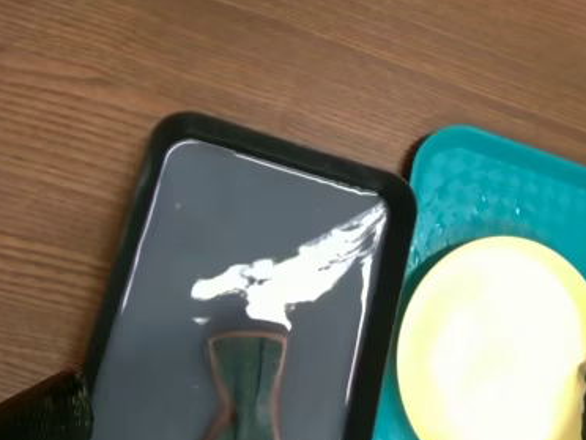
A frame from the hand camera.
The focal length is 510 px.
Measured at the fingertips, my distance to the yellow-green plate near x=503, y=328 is 0.345 m.
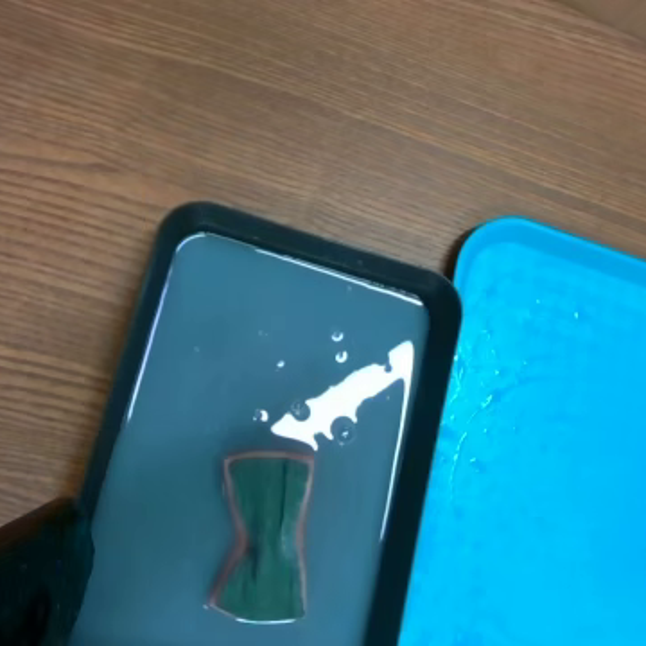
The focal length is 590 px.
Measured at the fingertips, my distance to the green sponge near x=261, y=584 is 0.264 m.
